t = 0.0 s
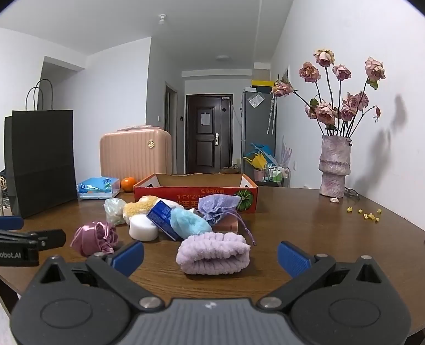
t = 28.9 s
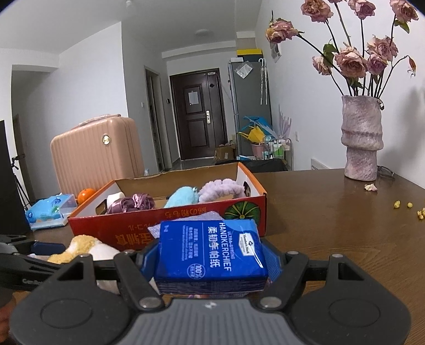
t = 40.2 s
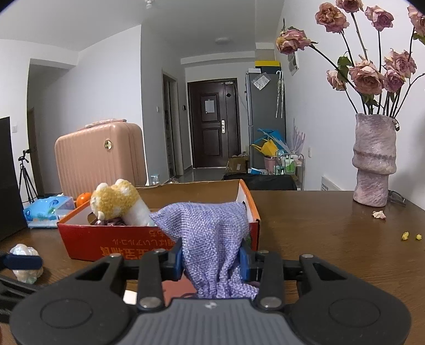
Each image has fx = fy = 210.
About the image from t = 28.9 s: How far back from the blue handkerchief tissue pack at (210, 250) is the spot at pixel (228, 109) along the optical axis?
roughly 454.6 centimetres

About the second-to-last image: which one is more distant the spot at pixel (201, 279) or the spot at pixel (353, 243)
the spot at pixel (353, 243)

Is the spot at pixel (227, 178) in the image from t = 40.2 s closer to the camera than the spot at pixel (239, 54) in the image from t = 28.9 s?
yes

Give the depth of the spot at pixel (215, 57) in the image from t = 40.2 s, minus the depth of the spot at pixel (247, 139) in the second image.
116.0 centimetres

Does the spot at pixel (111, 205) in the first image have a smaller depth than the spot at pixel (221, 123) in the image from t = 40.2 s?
yes

